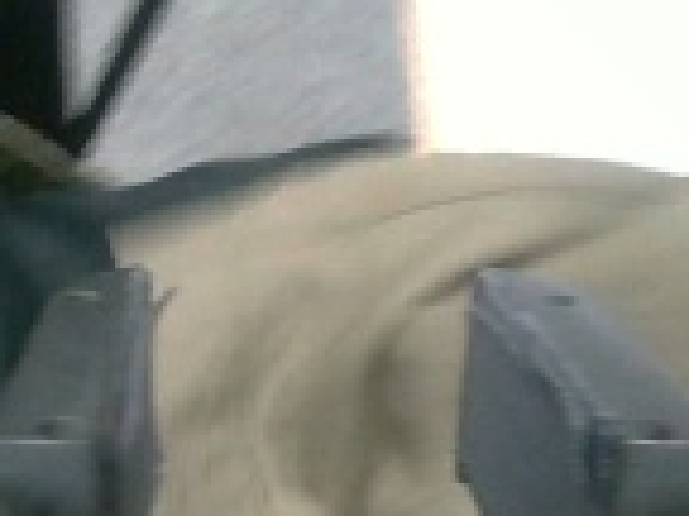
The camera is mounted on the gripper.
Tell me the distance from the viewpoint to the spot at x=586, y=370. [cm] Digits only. 8.7
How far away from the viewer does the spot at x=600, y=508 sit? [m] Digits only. 0.079
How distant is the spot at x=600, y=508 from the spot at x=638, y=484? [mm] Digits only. 4
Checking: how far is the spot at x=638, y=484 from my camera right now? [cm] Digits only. 7.7
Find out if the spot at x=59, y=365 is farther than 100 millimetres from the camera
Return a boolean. false
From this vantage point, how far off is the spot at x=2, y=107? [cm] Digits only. 39.8
